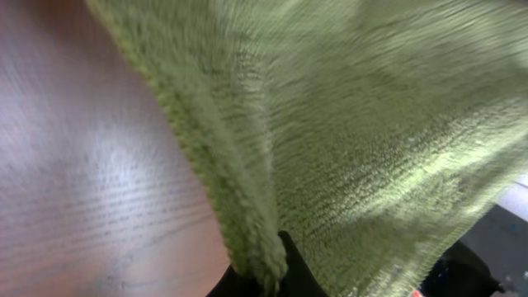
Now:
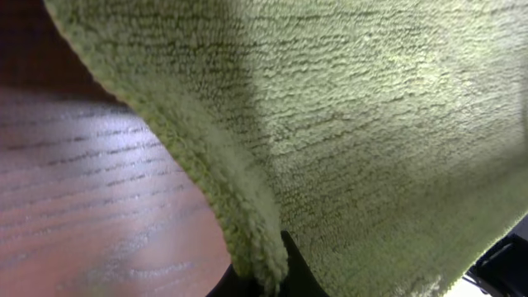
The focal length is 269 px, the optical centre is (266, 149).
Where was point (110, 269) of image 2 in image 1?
[106, 282]
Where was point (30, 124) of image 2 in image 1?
[75, 194]
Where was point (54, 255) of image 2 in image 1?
[75, 269]
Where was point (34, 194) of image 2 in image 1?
[71, 229]
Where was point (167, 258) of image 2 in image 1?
[144, 276]
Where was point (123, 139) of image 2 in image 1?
[117, 198]
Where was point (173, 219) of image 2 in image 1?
[147, 245]
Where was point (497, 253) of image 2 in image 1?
[440, 273]
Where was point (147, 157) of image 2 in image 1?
[130, 207]
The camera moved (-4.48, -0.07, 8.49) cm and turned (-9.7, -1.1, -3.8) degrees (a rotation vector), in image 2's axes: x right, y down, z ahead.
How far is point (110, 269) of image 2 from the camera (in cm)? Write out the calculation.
Match in image 1: (106, 282)
Lens distortion: small
Corrected for the turn = (106, 282) rotated by (9.7, 1.1, 3.8) degrees = (116, 219)
Shift in y = 219 - 269 = -50 px
Pixels from centre = 219 - 149 = 70 px
Depth = (focal length * move down - pixels from centre * move ahead) / shift = (269 * (-0.07) - 70 * 8.49) / (-50) = (-18.83 - 594.3) / (-50) = -613.13 / (-50) = 12.3 cm
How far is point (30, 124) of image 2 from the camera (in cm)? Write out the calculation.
Match in image 1: (75, 194)
Lens distortion: small
Corrected for the turn = (75, 194) rotated by (9.7, 1.1, 3.8) degrees = (83, 136)
Shift in x = 83 - 30 = 53 px
Pixels from centre = 83 - 266 = -183 px
Depth = (focal length * move right - pixels from centre * move ahead) / shift = (269 * (-4.48) - (-183) * 8.49) / 53 = (-1205.12 - (-1553.67)) / 53 = 348.55 / 53 = 6.6 cm
